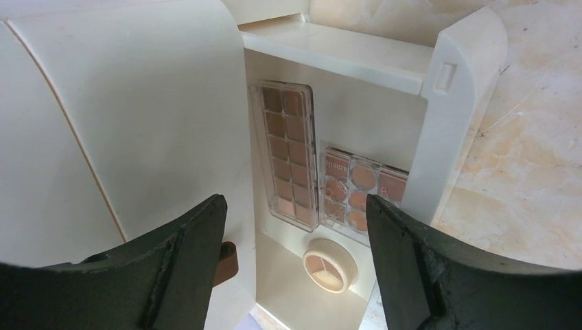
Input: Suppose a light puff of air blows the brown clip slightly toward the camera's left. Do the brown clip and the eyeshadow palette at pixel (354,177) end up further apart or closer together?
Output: Further apart.
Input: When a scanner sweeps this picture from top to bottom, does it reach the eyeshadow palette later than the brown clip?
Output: No.
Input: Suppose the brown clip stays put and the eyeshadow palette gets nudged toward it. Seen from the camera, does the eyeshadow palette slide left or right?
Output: Left.
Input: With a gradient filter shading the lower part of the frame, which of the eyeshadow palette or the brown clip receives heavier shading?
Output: The brown clip.
